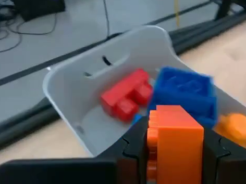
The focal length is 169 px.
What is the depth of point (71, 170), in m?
0.035
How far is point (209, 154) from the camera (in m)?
0.065
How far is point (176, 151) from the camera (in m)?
0.069
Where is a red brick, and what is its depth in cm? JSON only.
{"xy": [127, 94], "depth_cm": 19.3}
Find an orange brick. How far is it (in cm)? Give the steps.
Position in the image: (174, 137)
Edge pixels: (147, 144), (203, 144)
Apparent span = 203 - 147 = 56 px
Physical span: about 2.4 cm
Depth = focal length * physical span / apparent span = 169 * 2.4 / 56 = 7.2 cm
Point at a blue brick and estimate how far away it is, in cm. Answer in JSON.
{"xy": [185, 94], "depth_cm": 14.5}
